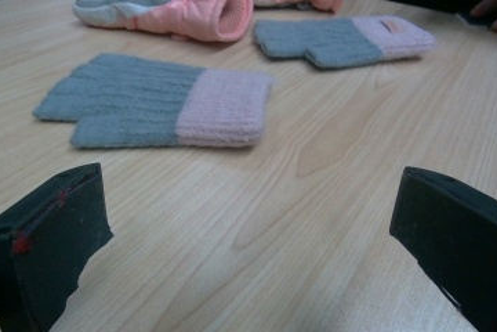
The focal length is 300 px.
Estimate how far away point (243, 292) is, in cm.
12.2
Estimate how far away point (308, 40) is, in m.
0.280
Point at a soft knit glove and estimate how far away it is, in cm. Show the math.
Position in the image: (138, 101)
Edge pixels: (43, 100), (265, 100)
Apparent size = 265 - 43 = 222 px
Actual size: about 15.5 cm
Depth = focal length * actual size / apparent size = 300 * 15.5 / 222 = 20.9 cm
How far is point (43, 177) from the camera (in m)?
0.167
